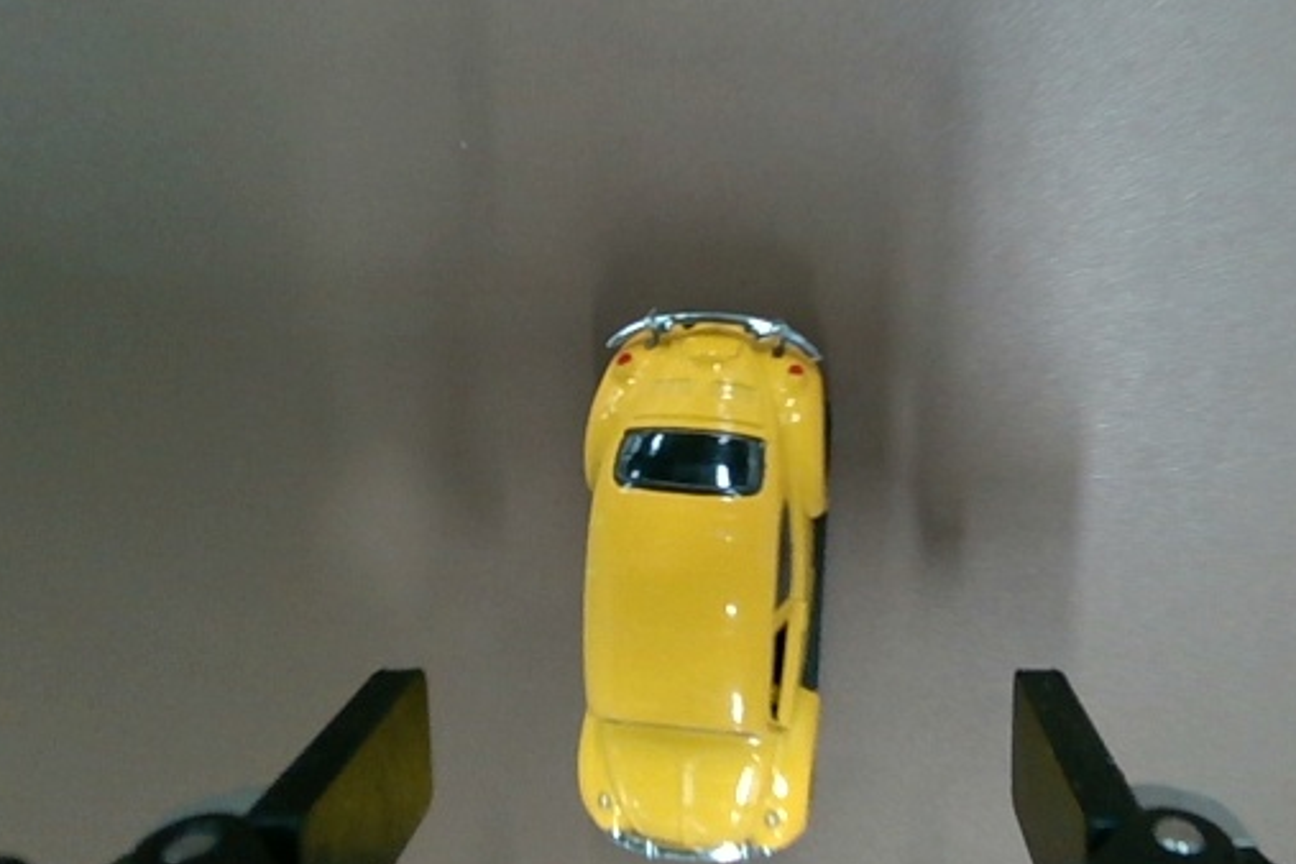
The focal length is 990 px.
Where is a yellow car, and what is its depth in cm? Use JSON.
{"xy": [706, 438], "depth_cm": 17.5}
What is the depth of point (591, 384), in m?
0.203
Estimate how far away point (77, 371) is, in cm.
21.5
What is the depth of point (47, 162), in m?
0.208
